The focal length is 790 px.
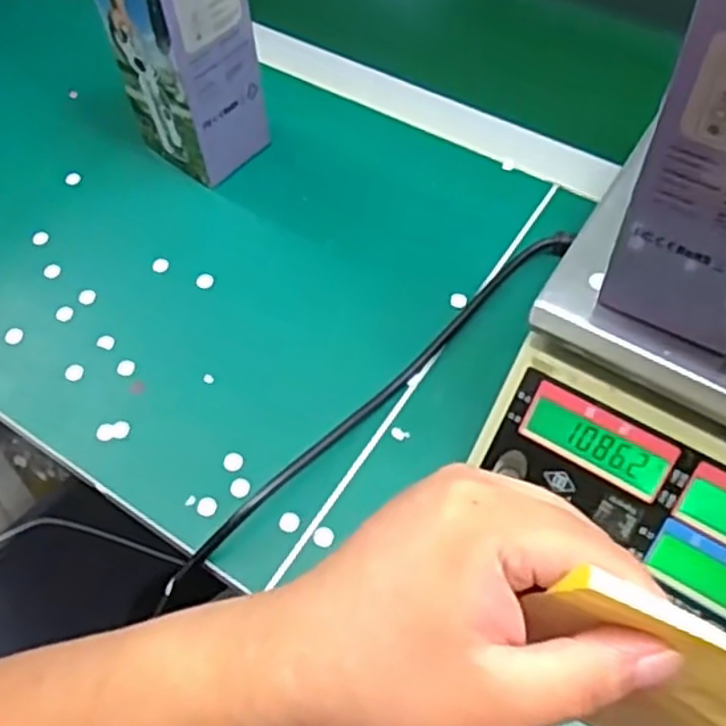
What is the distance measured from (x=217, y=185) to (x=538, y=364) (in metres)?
0.28

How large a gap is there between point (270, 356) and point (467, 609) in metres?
0.33

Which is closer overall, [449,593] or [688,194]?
[449,593]

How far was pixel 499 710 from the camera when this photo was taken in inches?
9.28

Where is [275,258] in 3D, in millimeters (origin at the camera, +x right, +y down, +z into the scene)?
(-63, -75, 560)

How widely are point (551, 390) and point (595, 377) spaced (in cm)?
2.3

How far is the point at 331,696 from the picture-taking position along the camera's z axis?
0.24 metres

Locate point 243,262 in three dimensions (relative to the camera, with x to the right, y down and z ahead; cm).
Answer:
(-8.4, -7.1, 55.0)

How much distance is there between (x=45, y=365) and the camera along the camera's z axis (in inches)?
19.40

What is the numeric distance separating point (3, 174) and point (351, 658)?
0.50m

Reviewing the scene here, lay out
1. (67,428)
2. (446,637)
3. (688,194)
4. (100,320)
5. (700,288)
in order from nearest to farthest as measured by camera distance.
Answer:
(446,637), (688,194), (700,288), (67,428), (100,320)

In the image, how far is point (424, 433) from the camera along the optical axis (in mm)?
474

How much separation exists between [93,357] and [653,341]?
0.33m

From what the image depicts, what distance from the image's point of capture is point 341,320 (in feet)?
1.86

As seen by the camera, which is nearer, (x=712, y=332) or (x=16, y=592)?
(x=712, y=332)

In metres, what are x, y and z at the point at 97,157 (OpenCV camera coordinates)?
(-0.203, -0.157, 0.591)

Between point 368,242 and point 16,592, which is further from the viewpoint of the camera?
point 16,592

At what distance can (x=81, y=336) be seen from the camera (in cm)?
50.7

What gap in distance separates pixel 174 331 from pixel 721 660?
0.37 m

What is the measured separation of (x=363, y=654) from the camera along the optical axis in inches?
9.55

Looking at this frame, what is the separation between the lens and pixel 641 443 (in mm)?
396

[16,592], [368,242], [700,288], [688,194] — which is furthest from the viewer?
[16,592]

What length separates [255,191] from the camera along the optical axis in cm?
57.0
